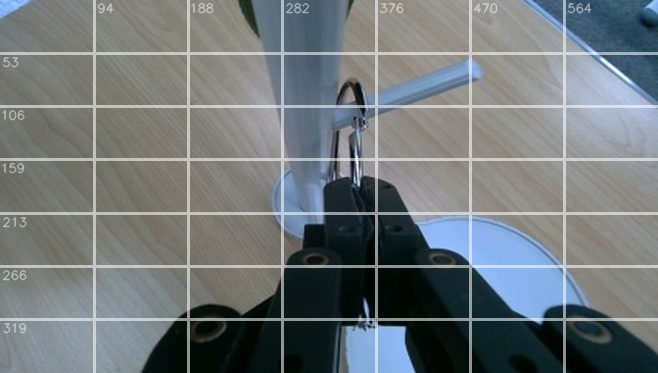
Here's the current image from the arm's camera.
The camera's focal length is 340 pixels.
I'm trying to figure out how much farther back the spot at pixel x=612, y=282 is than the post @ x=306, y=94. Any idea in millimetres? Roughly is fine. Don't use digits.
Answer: One hundred fifty millimetres.
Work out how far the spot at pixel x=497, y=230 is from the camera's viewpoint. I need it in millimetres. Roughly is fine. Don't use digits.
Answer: Two hundred forty-three millimetres.
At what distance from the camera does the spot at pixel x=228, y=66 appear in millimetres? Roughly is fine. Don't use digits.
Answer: Two hundred eighty-seven millimetres.
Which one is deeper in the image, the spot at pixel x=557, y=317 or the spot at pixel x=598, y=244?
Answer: The spot at pixel x=598, y=244.
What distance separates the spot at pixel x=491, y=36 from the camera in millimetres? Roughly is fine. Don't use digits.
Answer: Two hundred ninety-nine millimetres.
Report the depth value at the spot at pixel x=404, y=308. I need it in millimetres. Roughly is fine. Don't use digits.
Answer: Eighty-two millimetres.
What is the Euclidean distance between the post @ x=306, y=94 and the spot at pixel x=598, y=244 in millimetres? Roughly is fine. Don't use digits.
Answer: Two hundred seventy-two millimetres.
